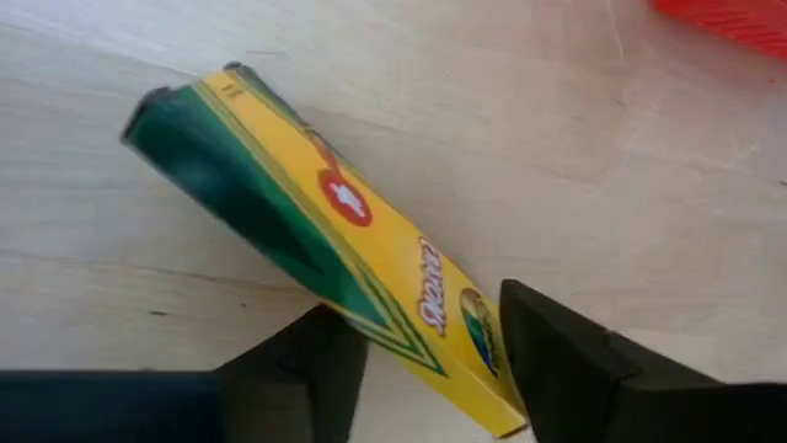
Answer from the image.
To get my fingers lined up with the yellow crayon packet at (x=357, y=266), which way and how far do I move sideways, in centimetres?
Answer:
Left by 1.7 cm
